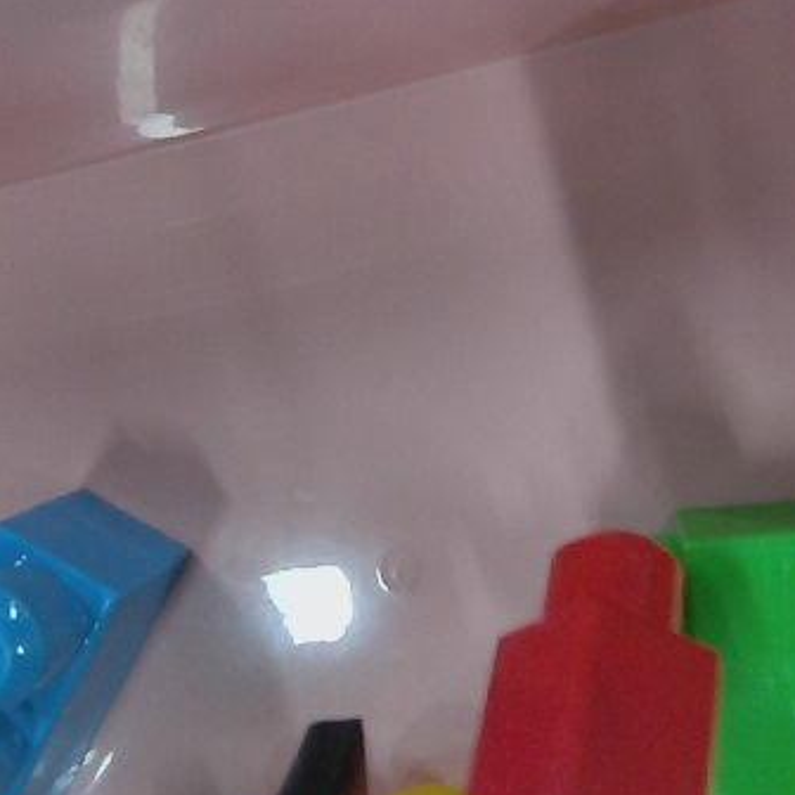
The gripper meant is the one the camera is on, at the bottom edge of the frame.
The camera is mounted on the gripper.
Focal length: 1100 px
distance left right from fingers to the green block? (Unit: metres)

right: 0.039 m

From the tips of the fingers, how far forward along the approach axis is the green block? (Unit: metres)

about 0.068 m

